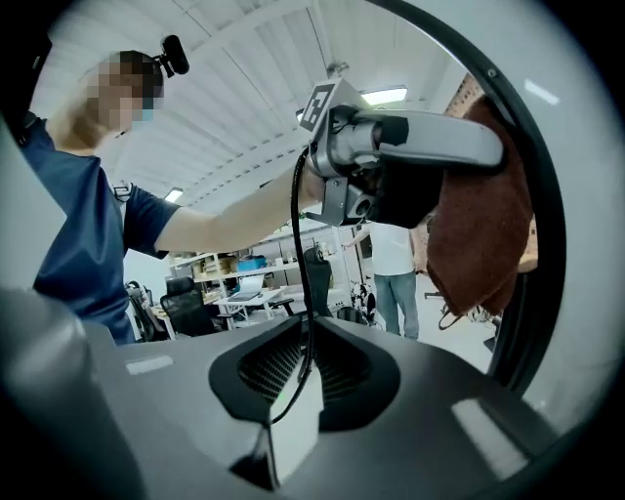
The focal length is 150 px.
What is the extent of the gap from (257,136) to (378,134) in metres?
2.367

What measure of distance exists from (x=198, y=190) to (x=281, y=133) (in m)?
2.181

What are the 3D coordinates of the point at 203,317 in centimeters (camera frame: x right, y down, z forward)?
(-120.8, 76.9, 137.1)

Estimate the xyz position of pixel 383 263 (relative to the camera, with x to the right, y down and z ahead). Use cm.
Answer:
(62.1, 11.2, 117.8)

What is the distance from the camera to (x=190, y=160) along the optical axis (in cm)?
171.5

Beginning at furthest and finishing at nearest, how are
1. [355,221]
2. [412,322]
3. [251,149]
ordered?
1. [251,149]
2. [412,322]
3. [355,221]

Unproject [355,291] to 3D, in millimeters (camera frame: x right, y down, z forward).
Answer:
(682, 622, 2111)

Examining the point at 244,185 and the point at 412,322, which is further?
the point at 244,185

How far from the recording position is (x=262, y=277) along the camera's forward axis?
5.997 feet

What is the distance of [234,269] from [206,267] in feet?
2.095

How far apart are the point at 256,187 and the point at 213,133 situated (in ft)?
3.991

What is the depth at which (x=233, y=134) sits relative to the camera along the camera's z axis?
155.1 centimetres

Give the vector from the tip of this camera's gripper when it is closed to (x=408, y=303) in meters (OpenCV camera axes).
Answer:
(0.864, 0.411, 1.001)

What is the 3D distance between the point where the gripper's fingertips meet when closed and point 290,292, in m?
1.949

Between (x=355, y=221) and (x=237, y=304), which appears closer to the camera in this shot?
(x=355, y=221)

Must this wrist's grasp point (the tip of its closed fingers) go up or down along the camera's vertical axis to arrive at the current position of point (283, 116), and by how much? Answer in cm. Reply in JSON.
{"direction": "up", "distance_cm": 174.5}

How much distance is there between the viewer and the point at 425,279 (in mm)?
2482

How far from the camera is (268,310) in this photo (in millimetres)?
1526

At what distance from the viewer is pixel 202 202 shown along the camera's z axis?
2.884 meters

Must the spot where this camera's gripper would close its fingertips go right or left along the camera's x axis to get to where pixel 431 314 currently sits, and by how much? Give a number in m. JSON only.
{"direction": "right", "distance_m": 1.523}

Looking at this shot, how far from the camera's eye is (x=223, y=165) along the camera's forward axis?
83.23 inches

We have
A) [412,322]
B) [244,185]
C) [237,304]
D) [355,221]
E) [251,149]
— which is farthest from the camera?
[244,185]

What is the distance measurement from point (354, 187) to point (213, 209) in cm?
363.2

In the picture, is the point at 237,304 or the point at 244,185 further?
the point at 244,185

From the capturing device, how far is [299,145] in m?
2.097

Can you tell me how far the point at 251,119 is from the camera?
1407 millimetres

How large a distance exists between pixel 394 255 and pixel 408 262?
0.453 feet
